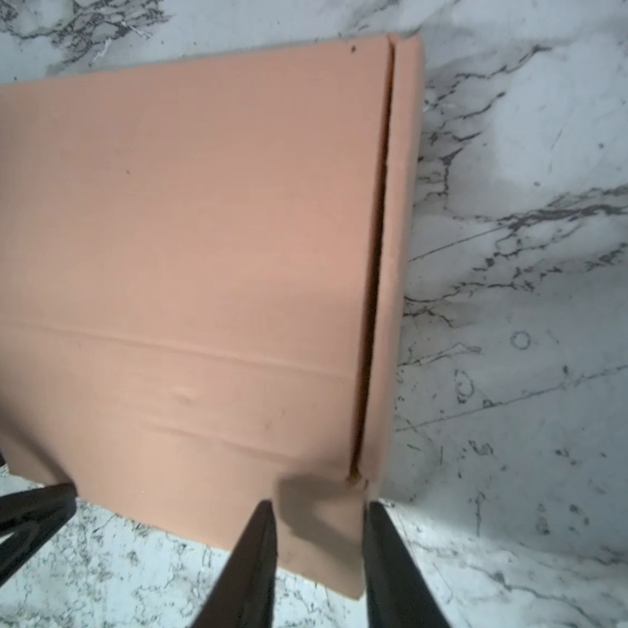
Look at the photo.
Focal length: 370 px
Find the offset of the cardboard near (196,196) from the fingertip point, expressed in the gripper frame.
Head 36 mm to the left, 70 mm up and 43 mm forward.
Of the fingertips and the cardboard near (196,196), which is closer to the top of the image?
The cardboard near (196,196) is closer to the top edge than the fingertips.
